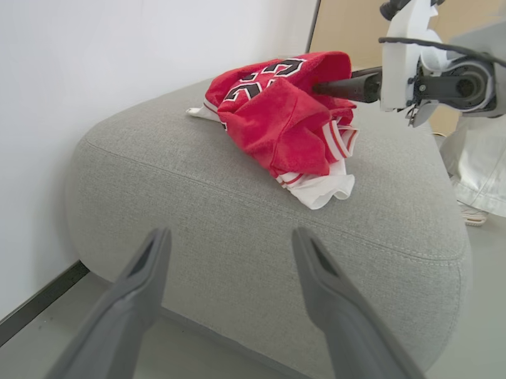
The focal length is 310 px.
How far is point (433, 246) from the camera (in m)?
0.31
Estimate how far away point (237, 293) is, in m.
0.37
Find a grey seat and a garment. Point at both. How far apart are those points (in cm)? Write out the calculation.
Grey seat: at (164, 172), depth ≈ 37.1 cm
Garment: at (286, 124), depth ≈ 29.6 cm
Difference in the image plane ≈ 14.2 cm
Depth difference = 37.1 - 29.6 = 7.5 cm
Total distance = √(difference in the image plane² + depth difference²) = √(14.2² + 7.5²) = 16.1 cm
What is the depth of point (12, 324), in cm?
49.5
